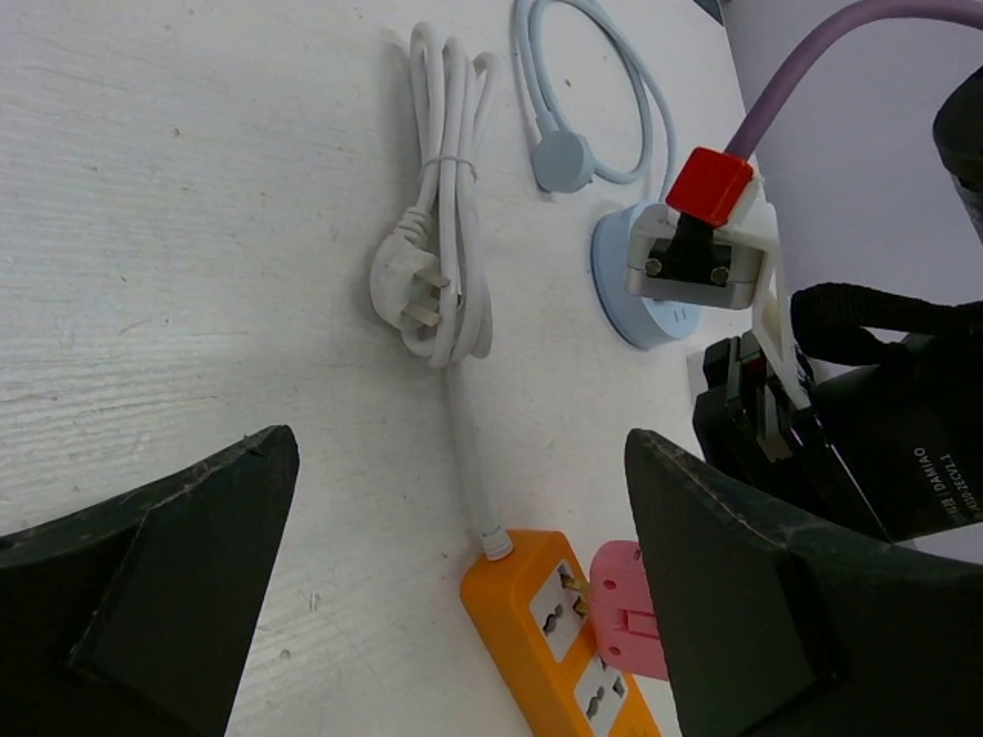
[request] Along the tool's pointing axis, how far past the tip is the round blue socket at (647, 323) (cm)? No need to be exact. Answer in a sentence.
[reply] Moving straight along its axis, the tool tip reaches the level of the round blue socket at (647, 323) after 20 centimetres.
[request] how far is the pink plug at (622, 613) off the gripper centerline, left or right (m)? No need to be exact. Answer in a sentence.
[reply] I need to move sideways to line up with the pink plug at (622, 613), and the move is 0.07 metres right.
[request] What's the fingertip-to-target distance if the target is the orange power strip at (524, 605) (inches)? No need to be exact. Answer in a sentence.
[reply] Distance from the claw tips to the orange power strip at (524, 605) is estimated at 6 inches.
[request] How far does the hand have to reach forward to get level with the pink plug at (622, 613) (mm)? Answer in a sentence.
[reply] Along the gripper's pointing direction, the pink plug at (622, 613) lies ahead of the fingertips by 7 millimetres.
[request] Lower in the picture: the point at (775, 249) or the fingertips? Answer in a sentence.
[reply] The fingertips are lower in the picture.
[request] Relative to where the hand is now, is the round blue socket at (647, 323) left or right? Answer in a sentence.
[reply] Measured against the claw, the round blue socket at (647, 323) lies right.
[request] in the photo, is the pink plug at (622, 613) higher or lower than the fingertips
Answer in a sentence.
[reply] In the photo, the pink plug at (622, 613) appears lower than the fingertips.
